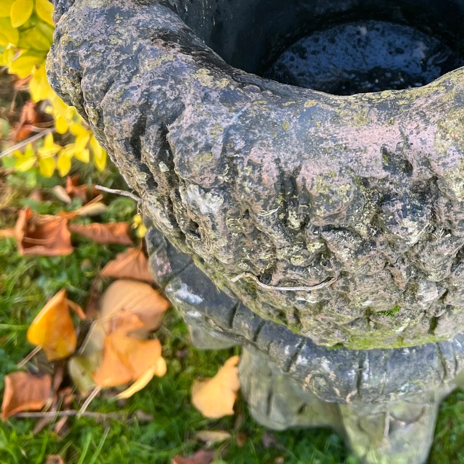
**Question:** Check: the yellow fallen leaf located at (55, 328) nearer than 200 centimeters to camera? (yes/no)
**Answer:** Yes

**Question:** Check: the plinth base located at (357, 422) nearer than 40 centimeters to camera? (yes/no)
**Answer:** No

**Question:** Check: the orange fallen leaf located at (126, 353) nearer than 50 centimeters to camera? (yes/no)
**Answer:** No

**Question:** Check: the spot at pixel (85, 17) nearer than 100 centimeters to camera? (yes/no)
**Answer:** Yes

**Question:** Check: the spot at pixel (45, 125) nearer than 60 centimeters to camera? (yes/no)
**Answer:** No

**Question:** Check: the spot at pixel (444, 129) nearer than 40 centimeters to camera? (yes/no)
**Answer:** No

